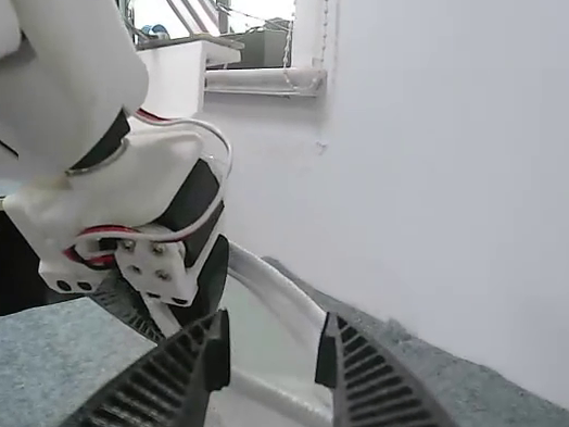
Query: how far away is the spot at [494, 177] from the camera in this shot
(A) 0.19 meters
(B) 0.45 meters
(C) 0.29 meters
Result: B
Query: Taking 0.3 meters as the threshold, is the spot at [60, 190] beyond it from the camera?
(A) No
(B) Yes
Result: A
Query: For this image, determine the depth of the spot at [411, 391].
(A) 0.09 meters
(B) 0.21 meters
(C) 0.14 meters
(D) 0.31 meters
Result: A
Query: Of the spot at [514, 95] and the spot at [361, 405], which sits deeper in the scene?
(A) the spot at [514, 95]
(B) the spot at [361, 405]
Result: A
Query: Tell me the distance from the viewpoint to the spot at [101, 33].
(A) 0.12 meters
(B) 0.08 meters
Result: A
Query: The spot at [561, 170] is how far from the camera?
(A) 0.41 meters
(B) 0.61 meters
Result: A
